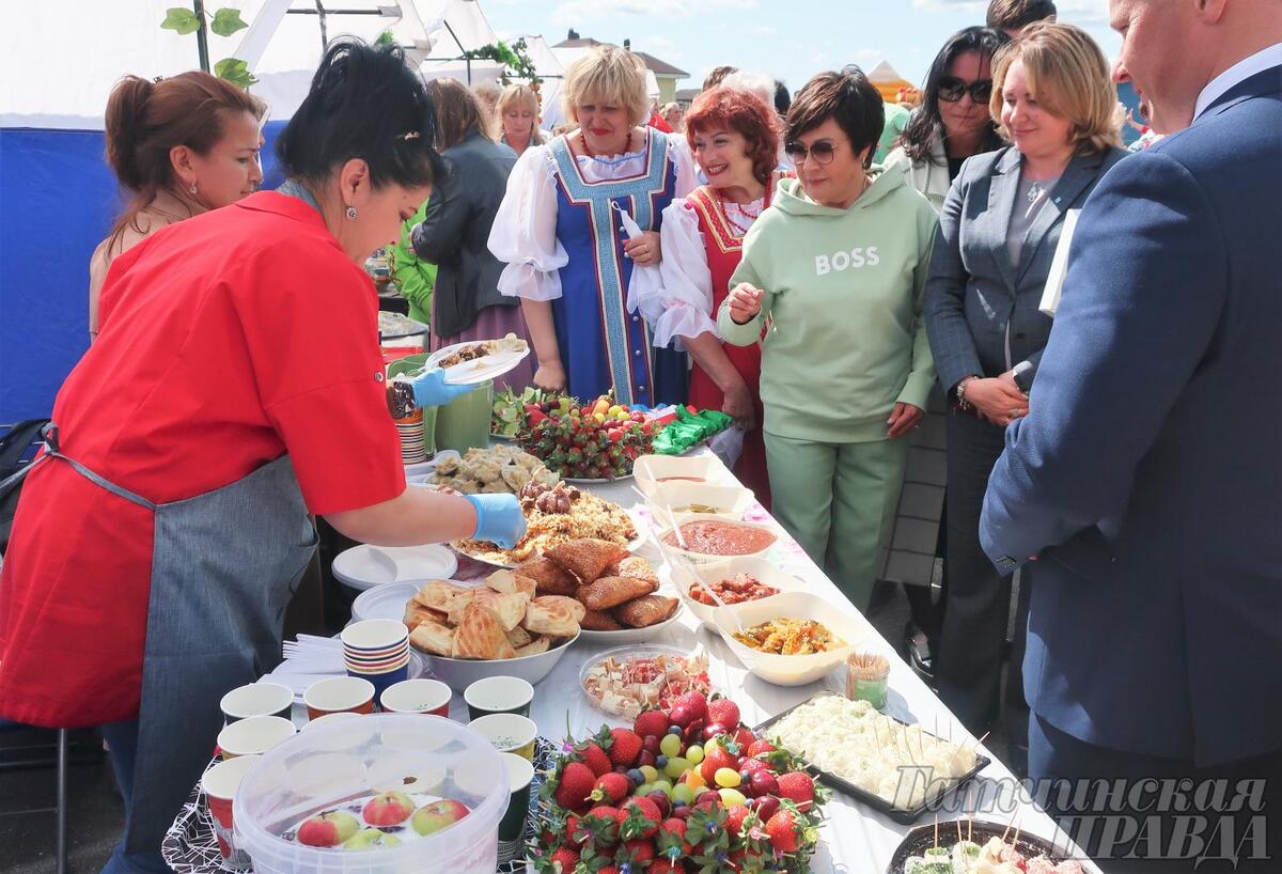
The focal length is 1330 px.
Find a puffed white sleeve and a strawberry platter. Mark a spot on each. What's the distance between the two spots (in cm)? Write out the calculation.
Puffed white sleeve: at (530, 230), depth ≈ 335.1 cm
Strawberry platter: at (675, 797), depth ≈ 142.4 cm
Difference in the image plane ≈ 95.9 cm
Depth difference = 335.1 - 142.4 = 192.7 cm
Total distance = √(difference in the image plane² + depth difference²) = √(95.9² + 192.7²) = 215.2 cm
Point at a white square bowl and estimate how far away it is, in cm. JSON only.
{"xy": [793, 610], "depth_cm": 194.7}
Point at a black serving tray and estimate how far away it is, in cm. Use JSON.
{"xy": [871, 797], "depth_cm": 154.0}
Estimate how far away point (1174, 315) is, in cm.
150.1
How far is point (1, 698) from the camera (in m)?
1.72
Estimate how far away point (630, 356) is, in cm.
349.3
